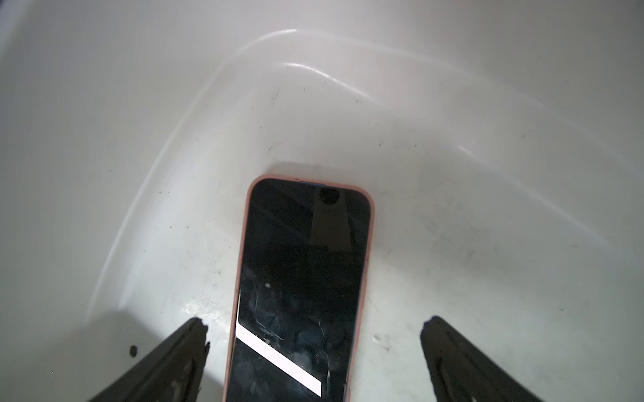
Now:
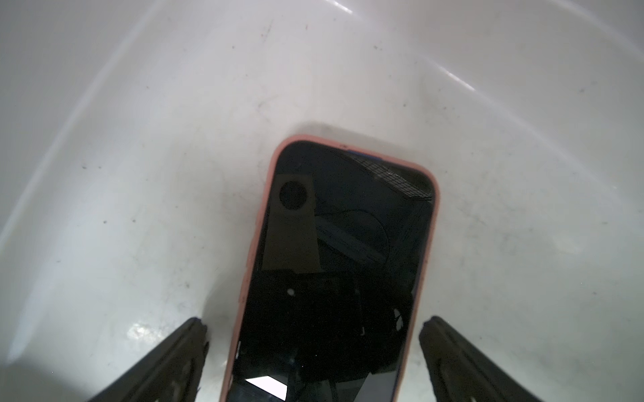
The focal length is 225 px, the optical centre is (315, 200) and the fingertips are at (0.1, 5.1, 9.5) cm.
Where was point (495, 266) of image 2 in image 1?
[459, 277]
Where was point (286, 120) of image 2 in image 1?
[287, 159]
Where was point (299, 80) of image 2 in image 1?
[298, 130]
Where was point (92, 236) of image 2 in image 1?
[163, 236]
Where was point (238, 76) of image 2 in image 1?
[255, 128]
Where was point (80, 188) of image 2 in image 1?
[157, 205]
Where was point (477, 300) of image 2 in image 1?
[441, 304]
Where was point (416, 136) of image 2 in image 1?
[389, 169]
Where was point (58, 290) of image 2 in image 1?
[144, 268]
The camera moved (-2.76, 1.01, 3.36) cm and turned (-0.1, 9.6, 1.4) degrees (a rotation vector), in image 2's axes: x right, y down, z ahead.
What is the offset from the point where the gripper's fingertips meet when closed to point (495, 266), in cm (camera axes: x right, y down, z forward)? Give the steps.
Match in image 1: (459, 277)
Lens distortion: small
Without the rotation = (459, 277) rotated by (0.1, -9.6, -1.4) degrees = (412, 267)
Shift in x = 412 − 495 = -83 px
Pixels from centre = 412 − 315 = 97 px
Depth = (focal length × move right − pixels from centre × move ahead) ÷ shift = (225 × (-2.76) − 97 × 3.36) ÷ (-83) = (-621 − 325.92) ÷ (-83) = -946.92 ÷ (-83) = 11.4 cm
Right of the camera ≈ 9.1 cm
Down from the camera ≈ 3.1 cm
From the fingertips = (right, down, depth) − fingertips = (9.1, 3.1, 11.4) − (0.1, 5.1, 9.5) = (9.0, -2.0, 1.9) cm
Between the fingers? no
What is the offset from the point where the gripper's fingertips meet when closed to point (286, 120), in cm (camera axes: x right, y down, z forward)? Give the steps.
Match in image 1: (287, 159)
Lens distortion: small
Without the rotation = (287, 159) rotated by (0.1, -9.6, -1.4) degrees = (246, 158)
Shift in x = 246 − 286 = -40 px
Pixels from centre = 246 − 315 = -69 px
Depth = (focal length × move right − pixels from centre × move ahead) ÷ shift = (225 × (-2.76) − (-69) × 3.36) ÷ (-40) = (-621 − (-231.84)) ÷ (-40) = -389.16 ÷ (-40) = 9.7 cm
Right of the camera ≈ -1.3 cm
Down from the camera ≈ -3.2 cm
From the fingertips = (right, down, depth) − fingertips = (-1.3, -3.2, 9.7) − (0.1, 5.1, 9.5) = (-1.4, -8.3, 0.2) cm
Between the fingers? no
